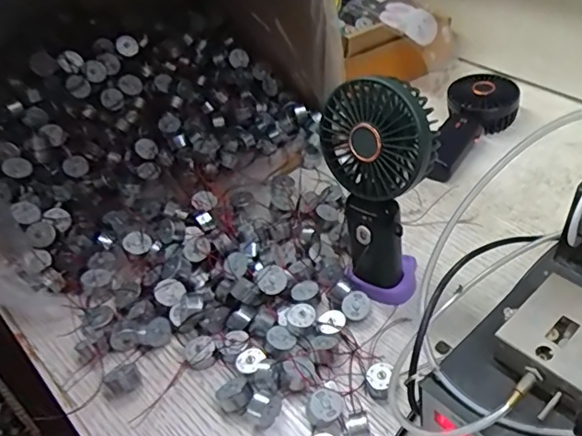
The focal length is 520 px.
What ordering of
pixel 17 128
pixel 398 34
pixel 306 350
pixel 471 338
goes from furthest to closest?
pixel 398 34 → pixel 17 128 → pixel 306 350 → pixel 471 338

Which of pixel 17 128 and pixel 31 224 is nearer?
pixel 31 224

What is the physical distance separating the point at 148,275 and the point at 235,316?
0.329ft

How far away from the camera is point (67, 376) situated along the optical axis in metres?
0.453

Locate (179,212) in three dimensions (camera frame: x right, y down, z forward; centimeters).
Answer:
(-10.0, -0.5, 53.8)

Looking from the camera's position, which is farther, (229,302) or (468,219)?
(468,219)

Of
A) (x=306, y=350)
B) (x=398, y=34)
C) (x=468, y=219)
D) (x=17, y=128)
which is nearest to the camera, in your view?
(x=306, y=350)

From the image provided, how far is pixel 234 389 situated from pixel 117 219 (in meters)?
0.228

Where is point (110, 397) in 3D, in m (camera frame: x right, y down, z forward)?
(-0.130, 0.136, 0.434)

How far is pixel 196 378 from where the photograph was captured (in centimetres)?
43.0

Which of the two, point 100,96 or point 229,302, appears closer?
point 229,302

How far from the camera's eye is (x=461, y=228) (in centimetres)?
49.3

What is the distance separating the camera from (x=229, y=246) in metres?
0.492

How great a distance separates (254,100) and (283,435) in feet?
1.325

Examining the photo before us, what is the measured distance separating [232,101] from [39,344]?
0.331 meters

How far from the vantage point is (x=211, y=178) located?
598 millimetres

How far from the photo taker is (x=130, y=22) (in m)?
0.693

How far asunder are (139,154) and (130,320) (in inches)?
8.94

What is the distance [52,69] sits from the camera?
595 mm

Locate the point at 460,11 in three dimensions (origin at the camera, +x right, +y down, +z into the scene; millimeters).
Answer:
(245, -301, 730)

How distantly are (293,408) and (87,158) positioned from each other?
1.150 feet

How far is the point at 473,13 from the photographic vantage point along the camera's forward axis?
72.9 cm

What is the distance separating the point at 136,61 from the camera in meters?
0.658
